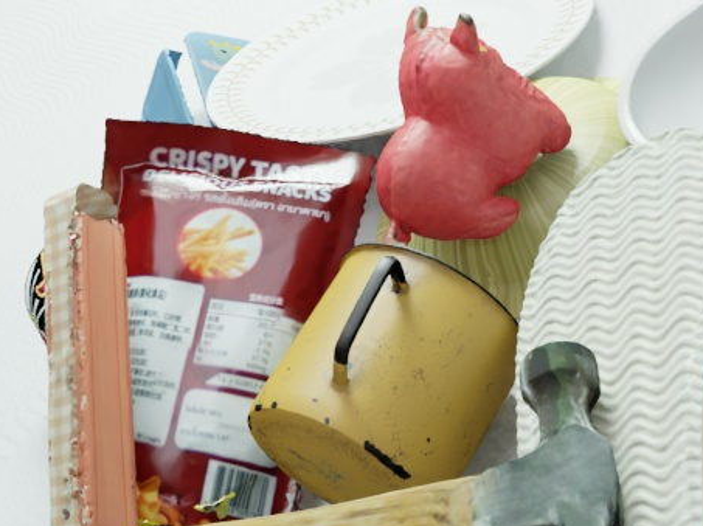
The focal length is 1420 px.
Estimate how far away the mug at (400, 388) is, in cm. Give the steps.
Edges: (463, 274), (319, 499)
Real size ≈ 11.9 cm
Size in pixels = √((463 - 319)² + (499 - 274)²) = 267 px
Distance from the camera = focal length × real size / size in pixels = 1420 × 11.9 / 267 = 63.3 cm
